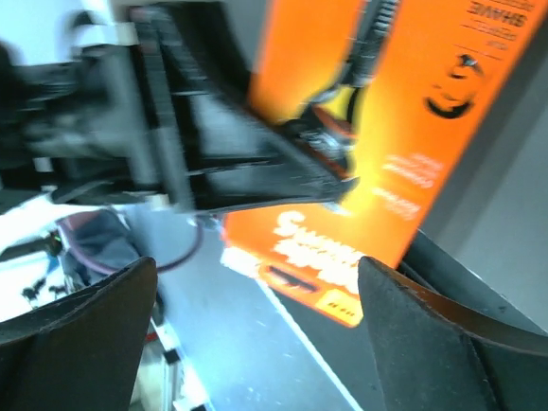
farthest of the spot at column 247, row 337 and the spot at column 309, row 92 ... spot at column 247, row 337
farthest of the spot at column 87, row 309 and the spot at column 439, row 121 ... spot at column 439, row 121
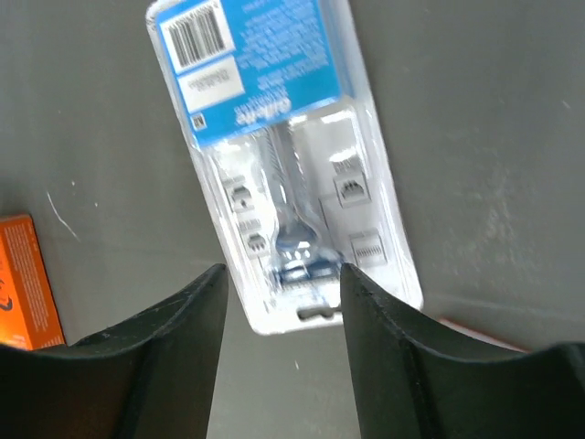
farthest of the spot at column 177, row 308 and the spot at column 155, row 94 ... spot at column 155, row 94
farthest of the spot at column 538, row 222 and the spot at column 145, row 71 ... spot at column 145, row 71
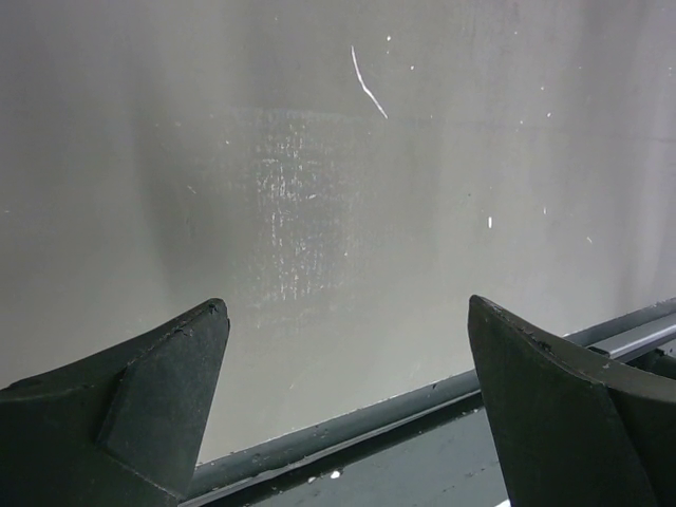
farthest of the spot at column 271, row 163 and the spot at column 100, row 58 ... spot at column 271, row 163
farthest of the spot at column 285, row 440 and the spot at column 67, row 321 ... spot at column 285, row 440
